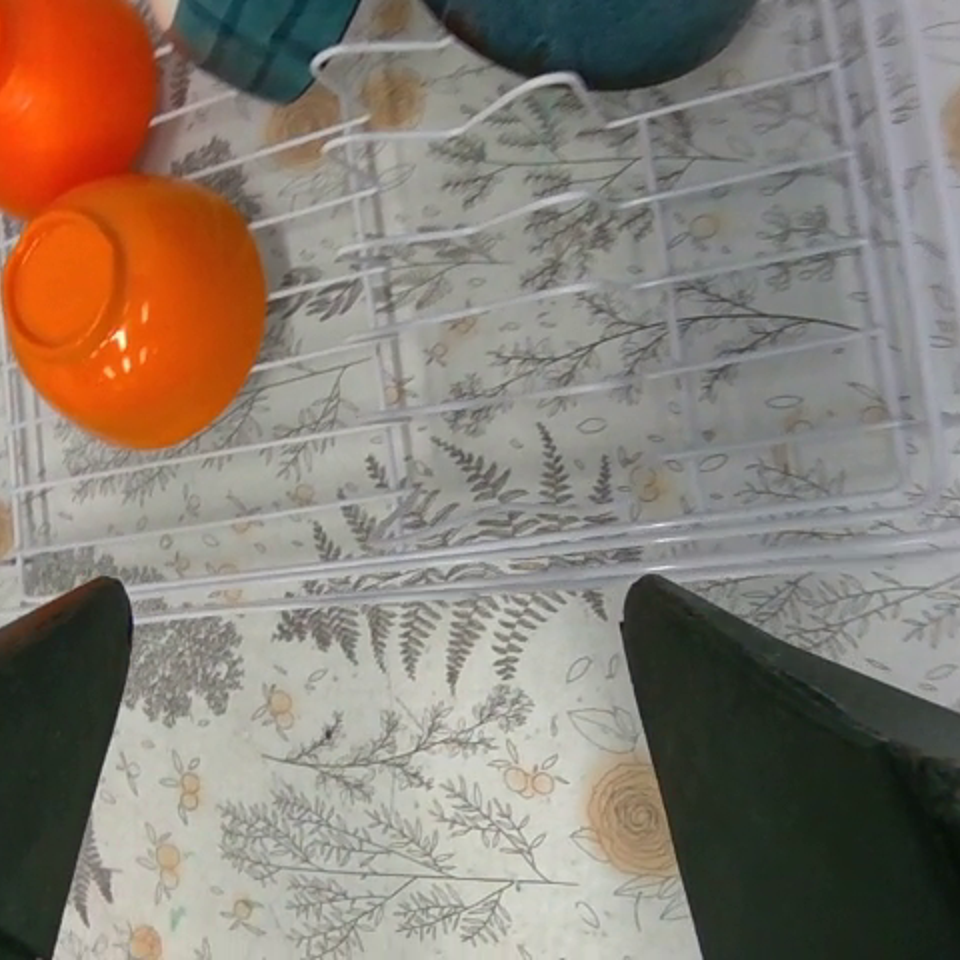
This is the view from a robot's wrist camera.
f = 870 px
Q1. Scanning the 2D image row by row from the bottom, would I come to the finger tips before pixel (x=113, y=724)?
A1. No.

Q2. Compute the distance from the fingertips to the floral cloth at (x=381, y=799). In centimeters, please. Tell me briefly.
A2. Distance is 23.2 cm.

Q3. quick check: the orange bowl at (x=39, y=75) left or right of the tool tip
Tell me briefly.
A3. The orange bowl at (x=39, y=75)? left.

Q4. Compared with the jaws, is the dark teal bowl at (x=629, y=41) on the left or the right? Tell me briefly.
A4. From what I can see, right.

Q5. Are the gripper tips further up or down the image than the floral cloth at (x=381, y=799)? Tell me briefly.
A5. The gripper tips are further up in the image.

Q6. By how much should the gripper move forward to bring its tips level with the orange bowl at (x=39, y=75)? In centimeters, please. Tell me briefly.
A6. About 26.8 cm.

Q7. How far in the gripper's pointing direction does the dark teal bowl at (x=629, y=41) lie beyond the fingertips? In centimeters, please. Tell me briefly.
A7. Something like 17.7 cm.

